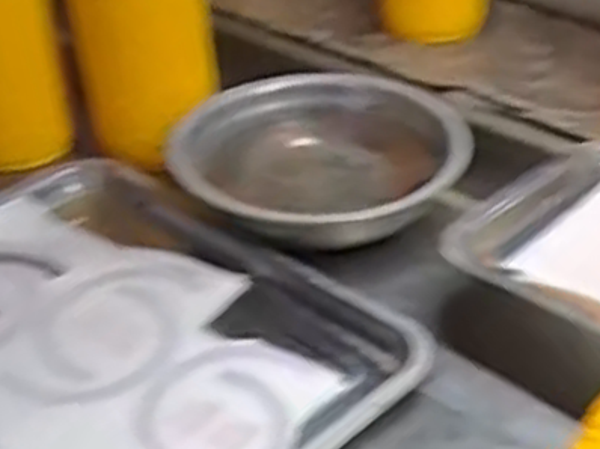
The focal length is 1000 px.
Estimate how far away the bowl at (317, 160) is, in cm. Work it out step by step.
Edge pixels: (163, 156), (473, 156)
True size ~ 23.9 cm
Size in pixels = 473 - 163 = 310 px
Depth = focal length * true size / size in pixels = 1000 * 23.9 / 310 = 77.1 cm
